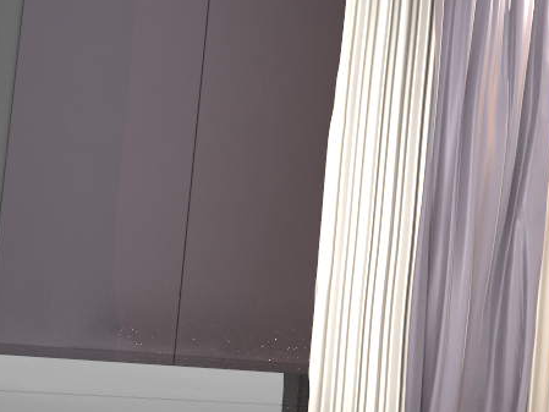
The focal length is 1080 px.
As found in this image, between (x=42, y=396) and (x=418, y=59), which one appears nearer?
(x=42, y=396)

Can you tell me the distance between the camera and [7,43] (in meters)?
5.63

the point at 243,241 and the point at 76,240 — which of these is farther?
the point at 243,241

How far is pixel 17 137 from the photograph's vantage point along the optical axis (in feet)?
18.4

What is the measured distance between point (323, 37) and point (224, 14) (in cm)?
62

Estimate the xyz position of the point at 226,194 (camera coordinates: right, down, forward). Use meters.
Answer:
(-0.26, -0.06, 6.04)

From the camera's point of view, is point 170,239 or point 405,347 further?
point 170,239

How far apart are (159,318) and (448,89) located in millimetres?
1982

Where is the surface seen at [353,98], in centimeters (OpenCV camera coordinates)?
(37, -50, 509)

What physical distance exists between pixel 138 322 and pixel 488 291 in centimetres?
186

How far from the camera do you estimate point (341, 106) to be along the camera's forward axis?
507 centimetres

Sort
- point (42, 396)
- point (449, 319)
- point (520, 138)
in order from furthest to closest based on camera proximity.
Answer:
point (520, 138) > point (449, 319) > point (42, 396)

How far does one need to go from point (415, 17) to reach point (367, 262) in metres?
1.22

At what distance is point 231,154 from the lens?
6.07 m

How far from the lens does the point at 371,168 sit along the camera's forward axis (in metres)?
5.10

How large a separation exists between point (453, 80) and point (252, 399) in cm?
177

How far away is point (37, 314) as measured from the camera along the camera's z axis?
18.3 ft

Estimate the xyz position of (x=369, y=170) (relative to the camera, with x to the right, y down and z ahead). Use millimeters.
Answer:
(450, -166, 5098)

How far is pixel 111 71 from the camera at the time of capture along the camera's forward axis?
582cm

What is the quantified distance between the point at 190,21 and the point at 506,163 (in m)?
1.94

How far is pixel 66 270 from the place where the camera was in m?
5.66

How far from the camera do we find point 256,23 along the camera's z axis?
617cm

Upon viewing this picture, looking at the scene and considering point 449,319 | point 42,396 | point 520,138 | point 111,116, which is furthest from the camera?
point 111,116
